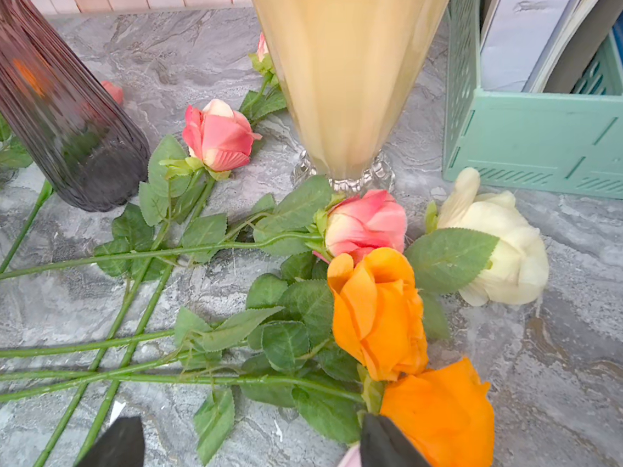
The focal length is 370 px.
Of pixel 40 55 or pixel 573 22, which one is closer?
pixel 40 55

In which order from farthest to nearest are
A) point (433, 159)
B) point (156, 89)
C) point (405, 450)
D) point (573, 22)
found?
point (156, 89), point (433, 159), point (573, 22), point (405, 450)

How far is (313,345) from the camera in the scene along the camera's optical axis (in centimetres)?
26.3

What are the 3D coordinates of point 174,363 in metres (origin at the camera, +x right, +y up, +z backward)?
(-0.112, -0.097, -0.285)

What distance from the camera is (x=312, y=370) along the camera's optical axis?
27.2 cm

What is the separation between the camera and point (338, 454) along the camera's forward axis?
0.25 meters

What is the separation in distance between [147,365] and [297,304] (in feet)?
0.42

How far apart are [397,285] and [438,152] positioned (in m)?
0.18

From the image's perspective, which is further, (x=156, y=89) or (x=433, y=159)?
(x=156, y=89)

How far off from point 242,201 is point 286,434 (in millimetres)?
193

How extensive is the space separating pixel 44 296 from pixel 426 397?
0.33 m

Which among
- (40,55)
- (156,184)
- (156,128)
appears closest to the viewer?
(40,55)

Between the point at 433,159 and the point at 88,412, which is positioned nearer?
the point at 88,412

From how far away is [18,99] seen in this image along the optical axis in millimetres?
246

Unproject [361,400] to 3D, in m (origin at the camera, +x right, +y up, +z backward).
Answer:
(0.029, -0.098, -0.243)

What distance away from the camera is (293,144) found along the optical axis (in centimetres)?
38.3

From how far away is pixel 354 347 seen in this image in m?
0.23

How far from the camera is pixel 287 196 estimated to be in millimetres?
327

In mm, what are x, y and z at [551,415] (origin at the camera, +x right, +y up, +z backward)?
(148, -107, -262)

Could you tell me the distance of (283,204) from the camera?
1.055ft

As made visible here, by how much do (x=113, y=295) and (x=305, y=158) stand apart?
0.22 meters

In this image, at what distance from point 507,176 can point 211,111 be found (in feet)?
0.84

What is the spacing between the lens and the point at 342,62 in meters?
0.19
